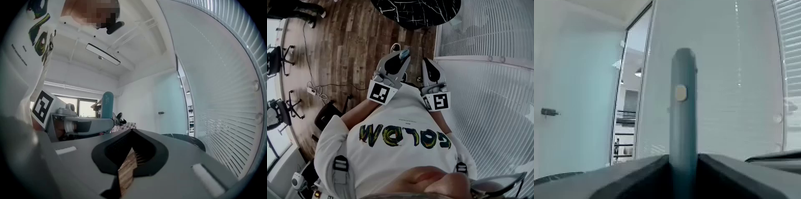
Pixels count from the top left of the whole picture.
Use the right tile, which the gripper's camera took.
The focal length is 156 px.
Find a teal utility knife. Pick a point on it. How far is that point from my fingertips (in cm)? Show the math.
Where the fingertips would meet: at (695, 153), depth ≈ 11.0 cm
Teal utility knife: at (682, 120), depth ≈ 9.4 cm
Ahead = object depth − fingertip depth = 9.4 − 11.0 = -1.6 cm
Right of the fingertips ≈ -0.9 cm
Down from the fingertips ≈ -2.9 cm
Distance = √(ahead² + right² + down²) = √((-1.6)² + (-0.9)² + (-2.9)²) = 3.4 cm
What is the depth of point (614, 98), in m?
2.10
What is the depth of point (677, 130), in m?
0.09
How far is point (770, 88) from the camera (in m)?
0.54
